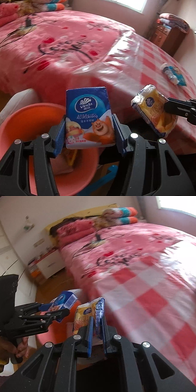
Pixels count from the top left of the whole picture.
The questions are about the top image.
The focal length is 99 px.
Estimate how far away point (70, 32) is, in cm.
57.2
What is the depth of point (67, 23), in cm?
70.8
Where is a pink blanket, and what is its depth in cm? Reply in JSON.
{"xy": [59, 39], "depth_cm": 48.3}
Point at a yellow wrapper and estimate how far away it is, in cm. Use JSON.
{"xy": [154, 110], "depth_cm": 11.8}
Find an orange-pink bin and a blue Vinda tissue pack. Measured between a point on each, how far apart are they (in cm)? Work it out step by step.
Orange-pink bin: at (26, 123), depth ≈ 20.1 cm
Blue Vinda tissue pack: at (89, 115), depth ≈ 10.4 cm
Difference across the image ≈ 16.7 cm
Depth difference = 20.1 − 10.4 = 9.7 cm
Straight-line distance = √(difference across the image² + depth difference²) = √(16.7² + 9.7²) = 19.3 cm
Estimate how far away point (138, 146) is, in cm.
6.1
